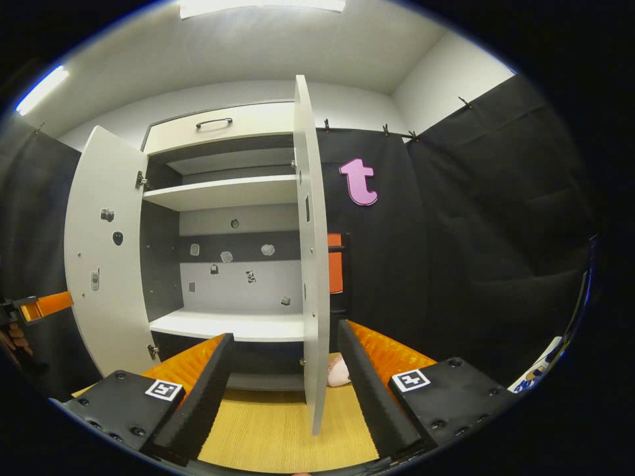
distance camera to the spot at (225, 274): 37.0 cm
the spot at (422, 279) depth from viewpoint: 49.1 cm
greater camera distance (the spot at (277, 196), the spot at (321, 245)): the spot at (277, 196)
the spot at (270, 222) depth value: 39.0 cm
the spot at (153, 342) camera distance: 20.7 cm
